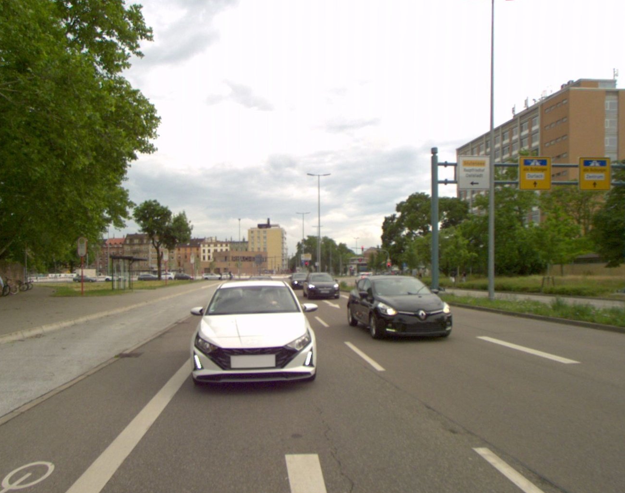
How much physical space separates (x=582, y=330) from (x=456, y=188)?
43.3 ft

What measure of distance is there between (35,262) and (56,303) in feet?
107

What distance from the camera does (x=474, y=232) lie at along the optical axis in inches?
2183

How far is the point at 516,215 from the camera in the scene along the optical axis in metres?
55.3

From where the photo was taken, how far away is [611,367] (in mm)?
7548

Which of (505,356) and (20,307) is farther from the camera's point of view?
(20,307)

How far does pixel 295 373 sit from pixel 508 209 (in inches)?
2213

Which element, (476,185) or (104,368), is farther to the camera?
(476,185)

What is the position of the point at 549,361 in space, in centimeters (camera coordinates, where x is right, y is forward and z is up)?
(407, 810, -205)

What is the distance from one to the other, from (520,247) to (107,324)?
50921 millimetres

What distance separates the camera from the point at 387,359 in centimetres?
831

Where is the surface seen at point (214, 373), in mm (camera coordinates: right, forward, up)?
(-1284, 5342, -1621)

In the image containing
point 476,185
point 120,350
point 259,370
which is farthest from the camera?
point 476,185

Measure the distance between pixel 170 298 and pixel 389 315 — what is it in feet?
65.3

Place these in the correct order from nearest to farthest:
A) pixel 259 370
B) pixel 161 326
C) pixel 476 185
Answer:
pixel 259 370 → pixel 161 326 → pixel 476 185

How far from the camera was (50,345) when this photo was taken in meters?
9.86

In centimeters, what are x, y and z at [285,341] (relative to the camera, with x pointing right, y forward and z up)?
(-40, 569, -127)

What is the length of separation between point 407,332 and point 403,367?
2073mm

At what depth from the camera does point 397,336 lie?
969 centimetres

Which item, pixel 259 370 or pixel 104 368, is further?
pixel 104 368

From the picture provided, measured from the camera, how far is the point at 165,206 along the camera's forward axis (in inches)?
2205

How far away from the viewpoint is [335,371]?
24.2ft

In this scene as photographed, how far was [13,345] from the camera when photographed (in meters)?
9.45
